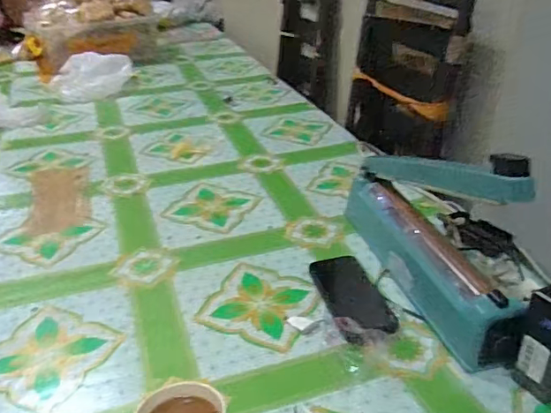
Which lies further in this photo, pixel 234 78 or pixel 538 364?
pixel 234 78

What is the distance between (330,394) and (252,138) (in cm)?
79.0

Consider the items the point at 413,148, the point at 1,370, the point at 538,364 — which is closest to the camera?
the point at 538,364

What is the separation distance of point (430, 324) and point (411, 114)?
56.5 cm

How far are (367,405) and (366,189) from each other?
40.2 centimetres

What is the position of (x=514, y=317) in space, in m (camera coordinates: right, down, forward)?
(0.262, 0.122, 0.546)

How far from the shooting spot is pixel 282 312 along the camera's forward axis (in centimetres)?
70.2

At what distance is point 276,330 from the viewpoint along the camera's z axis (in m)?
0.68

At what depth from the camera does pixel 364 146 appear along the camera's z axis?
116.7 cm

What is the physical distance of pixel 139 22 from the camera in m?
1.77

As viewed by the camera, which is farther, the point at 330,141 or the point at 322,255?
the point at 330,141

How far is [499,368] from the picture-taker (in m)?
0.59

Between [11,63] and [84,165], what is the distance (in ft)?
3.00

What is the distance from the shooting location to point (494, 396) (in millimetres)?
558

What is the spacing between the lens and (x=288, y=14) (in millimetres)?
1698

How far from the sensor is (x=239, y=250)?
0.84 meters

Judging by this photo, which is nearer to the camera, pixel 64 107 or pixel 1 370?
pixel 1 370

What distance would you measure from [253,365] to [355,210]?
364mm

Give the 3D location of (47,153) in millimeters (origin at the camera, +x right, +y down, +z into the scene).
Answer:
(-527, -120, 1185)

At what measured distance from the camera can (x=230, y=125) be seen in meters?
1.32

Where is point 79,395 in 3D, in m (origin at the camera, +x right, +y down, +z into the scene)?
(-0.235, 0.226, 0.593)

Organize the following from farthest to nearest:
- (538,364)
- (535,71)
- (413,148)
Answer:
(413,148) → (535,71) → (538,364)

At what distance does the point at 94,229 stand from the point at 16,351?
29.3 centimetres
